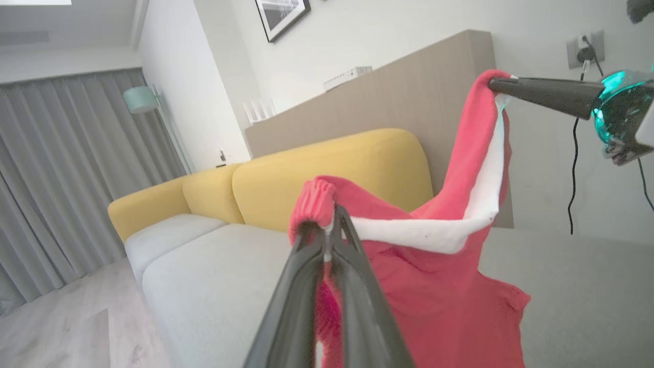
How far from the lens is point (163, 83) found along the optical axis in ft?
8.45

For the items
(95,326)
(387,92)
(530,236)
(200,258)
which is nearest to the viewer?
(530,236)

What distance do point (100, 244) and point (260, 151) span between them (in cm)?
240.3

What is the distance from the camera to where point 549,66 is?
0.79m

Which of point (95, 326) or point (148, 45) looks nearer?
point (95, 326)

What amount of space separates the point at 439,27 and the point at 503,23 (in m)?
0.23

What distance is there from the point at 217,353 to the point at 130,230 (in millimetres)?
2288

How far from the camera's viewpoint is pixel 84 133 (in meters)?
2.58

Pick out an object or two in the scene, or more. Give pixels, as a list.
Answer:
- white band [424,235]

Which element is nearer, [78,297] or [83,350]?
[83,350]

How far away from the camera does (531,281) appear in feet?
1.48

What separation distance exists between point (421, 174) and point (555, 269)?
46.8 centimetres

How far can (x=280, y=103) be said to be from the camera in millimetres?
1811

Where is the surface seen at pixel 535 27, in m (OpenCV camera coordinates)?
(0.678, -0.548, 0.777)

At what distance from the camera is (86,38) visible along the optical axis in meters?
2.42

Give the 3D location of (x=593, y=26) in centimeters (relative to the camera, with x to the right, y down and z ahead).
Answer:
(78.9, -50.1, 68.3)

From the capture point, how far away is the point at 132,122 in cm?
288.4

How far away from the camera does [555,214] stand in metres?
0.94
